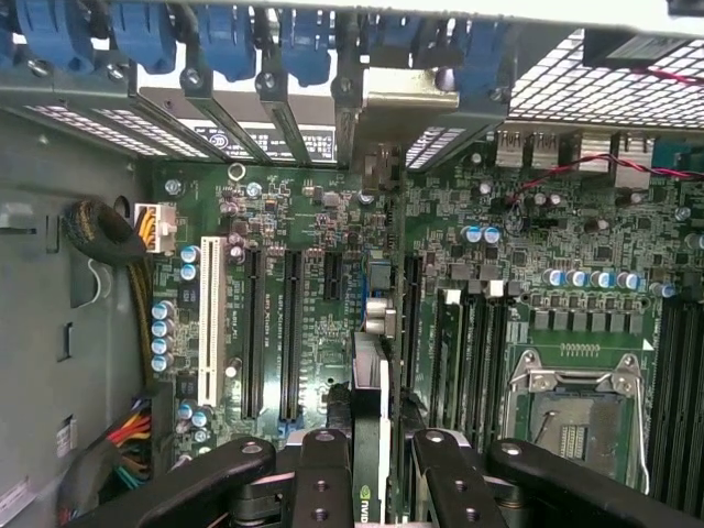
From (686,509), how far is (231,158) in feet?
1.028

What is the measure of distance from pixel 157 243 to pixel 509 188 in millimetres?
179

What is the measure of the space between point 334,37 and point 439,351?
16.7 centimetres

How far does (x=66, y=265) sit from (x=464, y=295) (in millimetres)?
176

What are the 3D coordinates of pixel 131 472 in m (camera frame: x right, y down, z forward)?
(-0.102, 0.094, 0.199)

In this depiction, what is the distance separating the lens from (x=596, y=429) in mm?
236

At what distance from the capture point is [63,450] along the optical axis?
0.564ft

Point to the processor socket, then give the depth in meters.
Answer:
(576,414), 0.235 meters

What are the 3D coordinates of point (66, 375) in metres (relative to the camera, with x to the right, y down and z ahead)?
(-0.114, 0.043, 0.172)

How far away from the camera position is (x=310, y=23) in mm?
101

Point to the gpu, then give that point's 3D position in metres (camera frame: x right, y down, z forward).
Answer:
(370, 380), at (0.006, 0.034, 0.132)

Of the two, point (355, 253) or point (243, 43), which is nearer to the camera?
point (243, 43)

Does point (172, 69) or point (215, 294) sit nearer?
point (172, 69)

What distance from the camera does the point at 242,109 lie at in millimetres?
131

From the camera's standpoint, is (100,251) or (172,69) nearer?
(172,69)

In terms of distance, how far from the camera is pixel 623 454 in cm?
23.8

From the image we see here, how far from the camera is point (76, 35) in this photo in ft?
0.341

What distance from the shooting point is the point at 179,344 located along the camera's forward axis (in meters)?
0.228

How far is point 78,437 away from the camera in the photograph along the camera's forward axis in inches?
7.12
